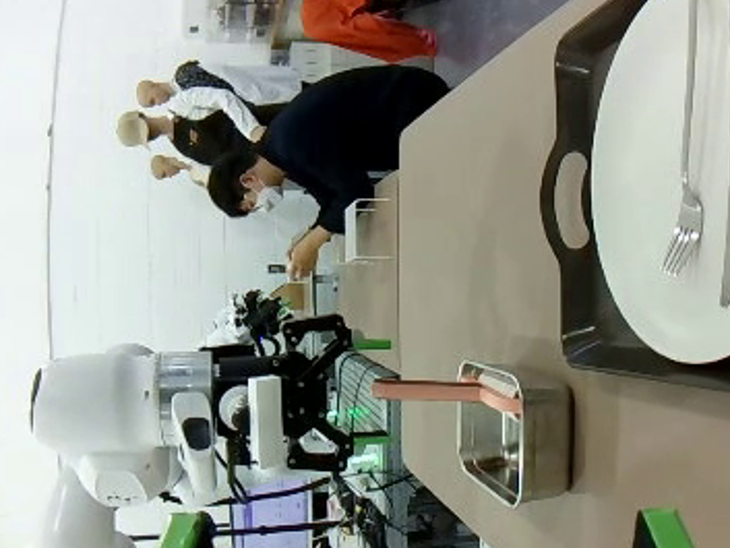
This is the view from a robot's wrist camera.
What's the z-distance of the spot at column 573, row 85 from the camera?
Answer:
62.6 cm
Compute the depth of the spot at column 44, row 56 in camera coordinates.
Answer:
414.3 cm
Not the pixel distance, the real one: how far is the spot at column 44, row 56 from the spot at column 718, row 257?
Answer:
449.2 cm
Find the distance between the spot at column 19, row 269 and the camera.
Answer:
410.6 cm
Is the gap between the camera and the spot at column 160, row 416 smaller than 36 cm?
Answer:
no
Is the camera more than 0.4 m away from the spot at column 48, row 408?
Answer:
yes
